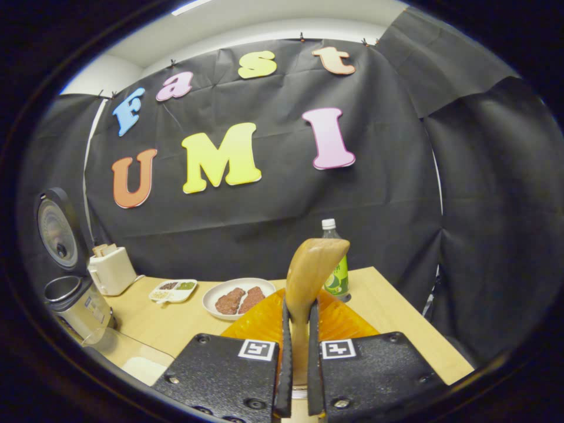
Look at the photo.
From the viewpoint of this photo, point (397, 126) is 0.593 m away.
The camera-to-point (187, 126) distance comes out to 0.700 m.
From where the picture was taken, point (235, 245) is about 0.724 m away.
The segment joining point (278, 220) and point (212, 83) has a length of 0.825 m.
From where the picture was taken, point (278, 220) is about 0.709 m away.
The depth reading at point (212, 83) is 0.663 m.
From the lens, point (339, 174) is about 0.660 m away.
